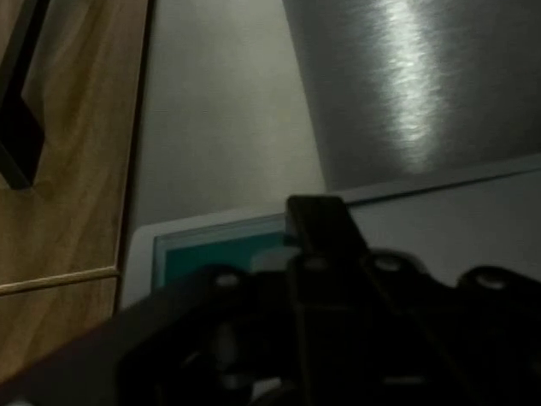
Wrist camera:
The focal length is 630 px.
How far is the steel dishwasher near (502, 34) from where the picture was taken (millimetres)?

about 235mm

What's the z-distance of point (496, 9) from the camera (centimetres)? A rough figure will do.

about 24cm

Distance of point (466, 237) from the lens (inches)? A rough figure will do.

about 7in

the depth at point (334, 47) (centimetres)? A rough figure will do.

about 25cm

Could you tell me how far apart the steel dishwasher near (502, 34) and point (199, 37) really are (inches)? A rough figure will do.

about 5in

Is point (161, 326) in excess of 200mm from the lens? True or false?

false

